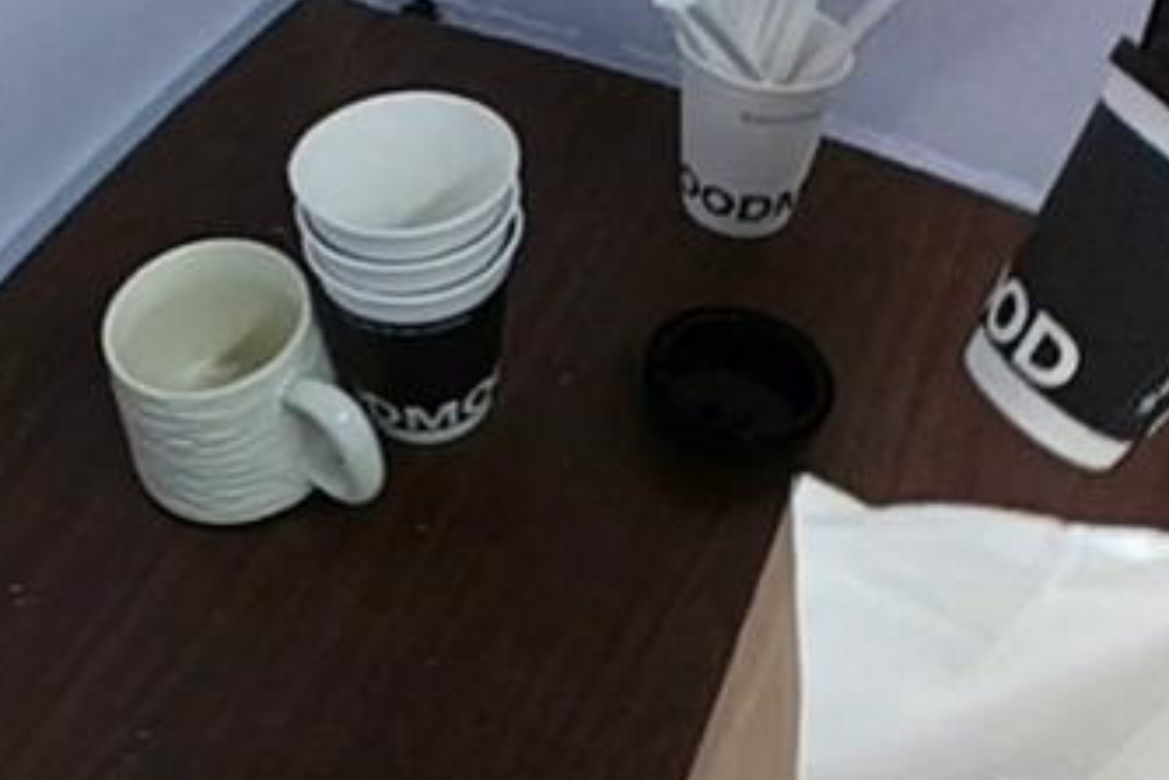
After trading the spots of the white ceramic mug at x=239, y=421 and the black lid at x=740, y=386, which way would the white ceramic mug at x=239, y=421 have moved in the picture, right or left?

Right.

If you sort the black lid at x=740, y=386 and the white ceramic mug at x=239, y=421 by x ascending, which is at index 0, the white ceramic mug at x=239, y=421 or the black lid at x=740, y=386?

The white ceramic mug.

